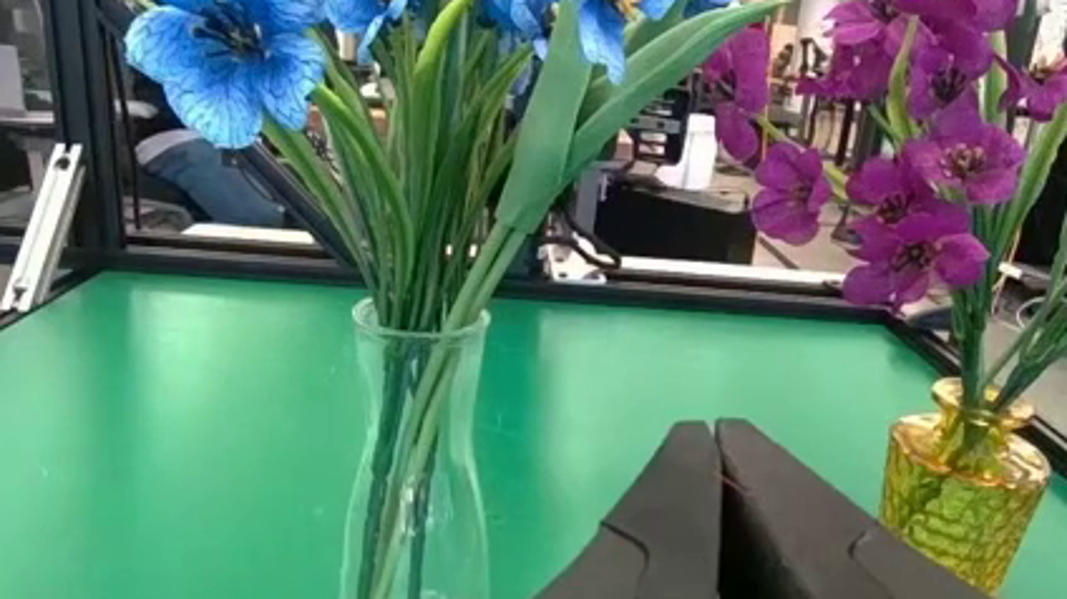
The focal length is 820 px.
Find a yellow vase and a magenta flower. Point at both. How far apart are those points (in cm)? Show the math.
Yellow vase: pixel (967, 471), depth ≈ 36.8 cm
Magenta flower: pixel (793, 195), depth ≈ 24.9 cm
Gap in the image plane ≈ 14.9 cm
Depth gap = 36.8 − 24.9 = 11.9 cm
Total distance = √(gap in the image plane² + depth gap²) = √(14.9² + 11.9²) = 19.1 cm
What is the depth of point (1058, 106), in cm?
24.6
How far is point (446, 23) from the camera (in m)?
0.212
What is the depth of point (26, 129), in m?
3.247
